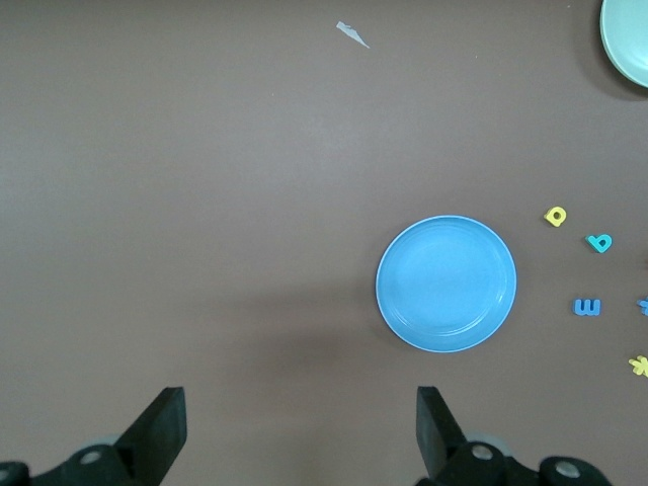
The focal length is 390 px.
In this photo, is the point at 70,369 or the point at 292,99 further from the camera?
the point at 70,369

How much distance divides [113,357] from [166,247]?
0.625 feet

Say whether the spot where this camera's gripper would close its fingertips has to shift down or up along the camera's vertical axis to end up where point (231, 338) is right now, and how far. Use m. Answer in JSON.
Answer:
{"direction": "down", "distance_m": 0.074}

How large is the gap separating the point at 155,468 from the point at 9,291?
0.620m

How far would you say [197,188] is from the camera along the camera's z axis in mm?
560

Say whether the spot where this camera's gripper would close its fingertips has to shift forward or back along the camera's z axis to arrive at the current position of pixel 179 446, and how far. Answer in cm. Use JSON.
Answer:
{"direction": "back", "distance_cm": 2.0}

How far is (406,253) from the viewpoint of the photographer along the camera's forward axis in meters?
0.564

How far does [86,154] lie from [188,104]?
165 millimetres

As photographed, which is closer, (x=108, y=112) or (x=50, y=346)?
(x=108, y=112)

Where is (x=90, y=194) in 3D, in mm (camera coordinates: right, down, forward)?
(-342, -76, 563)

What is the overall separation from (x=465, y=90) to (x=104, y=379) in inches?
26.69

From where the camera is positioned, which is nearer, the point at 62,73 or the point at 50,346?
the point at 62,73

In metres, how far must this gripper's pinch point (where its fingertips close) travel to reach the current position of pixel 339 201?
0.417

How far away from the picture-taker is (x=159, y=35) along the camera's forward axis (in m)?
0.536

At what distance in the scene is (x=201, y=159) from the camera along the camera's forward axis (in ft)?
1.822

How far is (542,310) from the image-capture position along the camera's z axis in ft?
1.891

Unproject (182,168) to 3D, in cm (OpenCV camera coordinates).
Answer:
(-20.6, -11.2, 55.7)

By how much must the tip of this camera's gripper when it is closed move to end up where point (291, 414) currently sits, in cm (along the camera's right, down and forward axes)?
(-4.5, 19.3, 43.4)

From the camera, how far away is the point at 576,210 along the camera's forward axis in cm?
55.8

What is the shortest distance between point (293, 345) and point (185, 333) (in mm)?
162

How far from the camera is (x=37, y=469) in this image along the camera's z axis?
607 millimetres

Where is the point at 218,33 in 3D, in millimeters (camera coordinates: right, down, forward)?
(-150, -294, 535)

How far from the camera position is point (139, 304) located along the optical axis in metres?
0.581

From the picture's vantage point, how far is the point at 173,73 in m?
0.542

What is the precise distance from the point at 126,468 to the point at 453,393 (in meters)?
0.569
